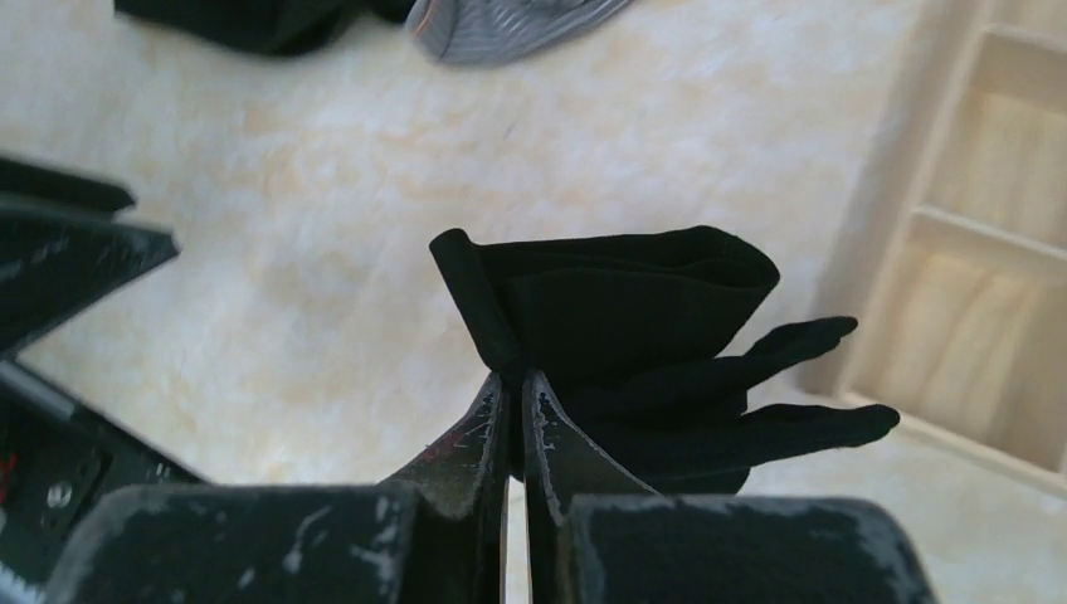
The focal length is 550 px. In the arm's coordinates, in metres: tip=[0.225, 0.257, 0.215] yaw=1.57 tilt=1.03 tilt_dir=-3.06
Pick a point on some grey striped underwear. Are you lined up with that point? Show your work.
Grey striped underwear: pixel (472, 32)
Where the gripper would land if it went straight down: (566, 388)
Gap right in the image ≈ -0.061 m
Gap up in the image ≈ 0.239 m
Image right, in the arm's axes = (cos(yaw), sin(yaw)) = (cos(1.57), sin(1.57)) = (0.001, 1.000)
Image up, in the arm's axes = (-sin(yaw), cos(yaw)) = (-1.000, 0.001)
Move = gap right × image right + gap up × image up = -0.061 × (0.001, 1.000) + 0.239 × (-1.000, 0.001) = (-0.239, -0.061) m
Goal = tip + move = (0.225, 0.257) + (-0.239, -0.061) = (-0.014, 0.196) m
Length of the move = √((-0.239)² + (-0.061)²) = 0.247 m
Lined up (within 0.02 m)? 0.247 ≥ 0.02, so no
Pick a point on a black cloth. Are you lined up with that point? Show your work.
Black cloth: pixel (617, 313)
Where the gripper would land if it went straight down: (566, 388)
Gap right in the image ≈ 0.028 m
Gap up in the image ≈ 0.022 m
Image right, in the arm's axes = (cos(yaw), sin(yaw)) = (cos(1.57), sin(1.57)) = (0.001, 1.000)
Image up, in the arm's axes = (-sin(yaw), cos(yaw)) = (-1.000, 0.001)
Move = gap right × image right + gap up × image up = 0.028 × (0.001, 1.000) + 0.022 × (-1.000, 0.001) = (-0.022, 0.028) m
Goal = tip + move = (0.225, 0.257) + (-0.022, 0.028) = (0.203, 0.285) m
Length of the move = √((-0.022)² + 0.028²) = 0.036 m
Lined up (within 0.02 m)? 0.036 ≥ 0.02, so no
